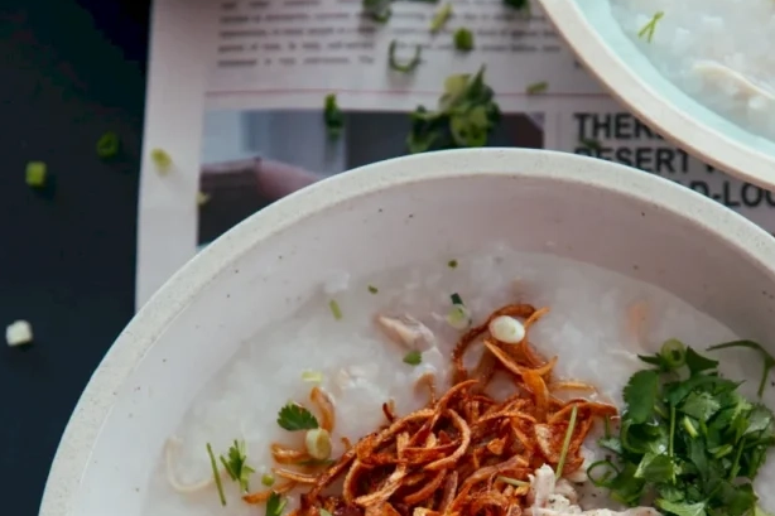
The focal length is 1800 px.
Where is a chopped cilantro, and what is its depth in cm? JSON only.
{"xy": [456, 117], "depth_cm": 46.1}
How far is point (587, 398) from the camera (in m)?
0.408
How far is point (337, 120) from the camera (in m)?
0.466
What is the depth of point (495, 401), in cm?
41.2
